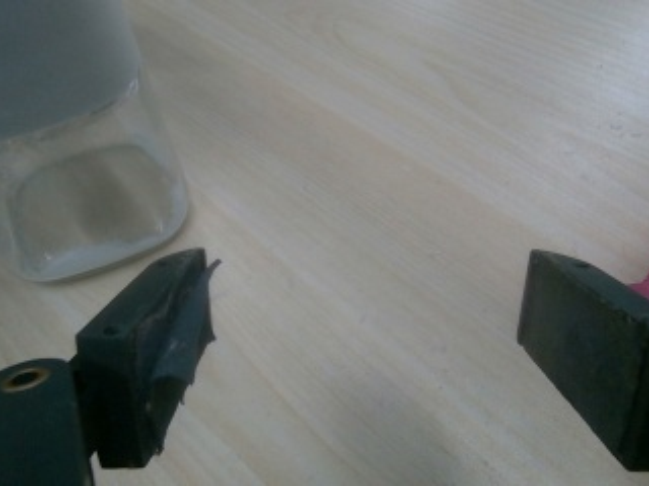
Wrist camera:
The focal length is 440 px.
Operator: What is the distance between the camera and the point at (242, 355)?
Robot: 15.0 cm.
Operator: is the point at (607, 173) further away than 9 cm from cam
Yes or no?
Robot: yes
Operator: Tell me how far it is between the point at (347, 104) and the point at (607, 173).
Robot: Somewhere around 12.7 cm.
